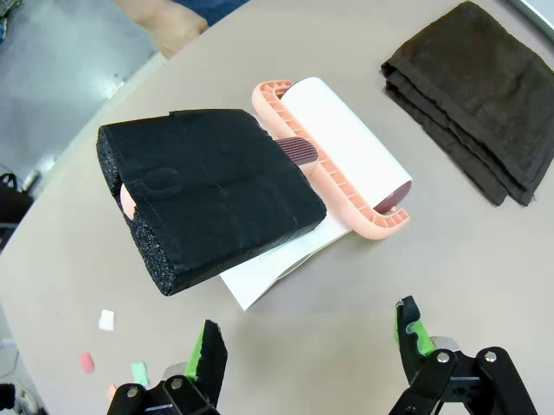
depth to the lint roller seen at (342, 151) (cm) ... 19.1
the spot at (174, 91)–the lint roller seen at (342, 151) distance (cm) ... 19.0
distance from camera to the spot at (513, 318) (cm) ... 19.7
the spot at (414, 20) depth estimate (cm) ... 25.6
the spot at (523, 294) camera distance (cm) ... 19.9
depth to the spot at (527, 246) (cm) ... 20.5
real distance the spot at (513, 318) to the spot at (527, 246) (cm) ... 6.1
